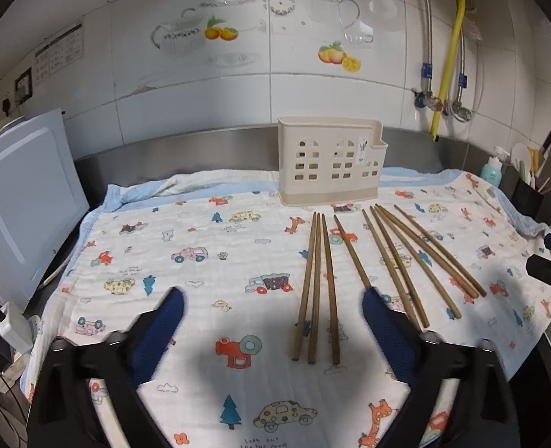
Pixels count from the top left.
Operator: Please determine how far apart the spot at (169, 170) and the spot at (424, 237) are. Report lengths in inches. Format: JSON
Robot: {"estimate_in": 19.7}
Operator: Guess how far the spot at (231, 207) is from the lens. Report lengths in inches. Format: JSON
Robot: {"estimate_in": 15.4}
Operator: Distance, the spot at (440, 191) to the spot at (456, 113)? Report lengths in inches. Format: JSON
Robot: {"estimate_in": 9.8}
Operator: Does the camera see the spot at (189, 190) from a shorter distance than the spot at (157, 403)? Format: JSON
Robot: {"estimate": false}
